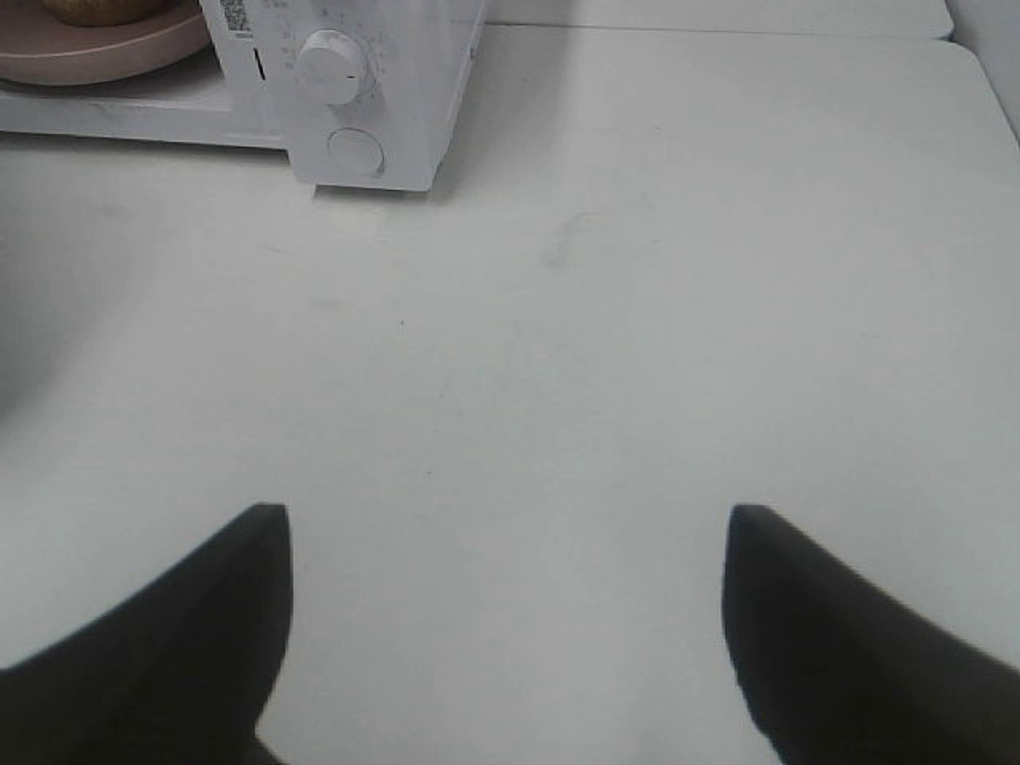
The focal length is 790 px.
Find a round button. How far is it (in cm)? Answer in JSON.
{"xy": [356, 150], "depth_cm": 50.0}
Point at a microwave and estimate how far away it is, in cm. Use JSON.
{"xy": [348, 86], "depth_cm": 44.8}
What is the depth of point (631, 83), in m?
0.62
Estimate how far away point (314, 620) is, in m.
0.35
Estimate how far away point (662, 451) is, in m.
0.40
